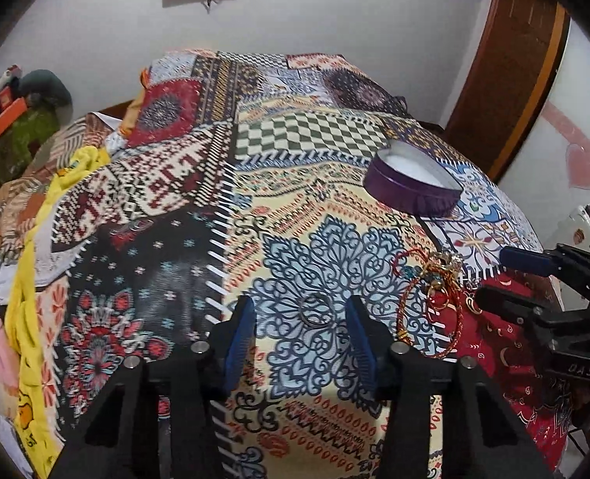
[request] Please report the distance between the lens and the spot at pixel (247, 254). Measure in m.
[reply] 0.153
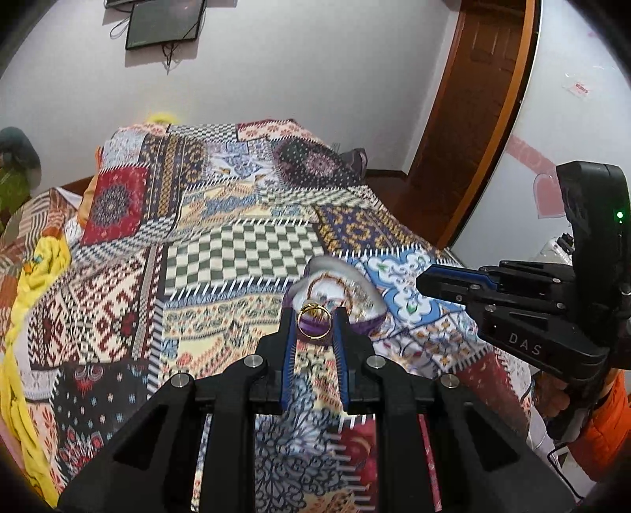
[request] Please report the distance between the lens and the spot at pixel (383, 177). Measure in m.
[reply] 2.153
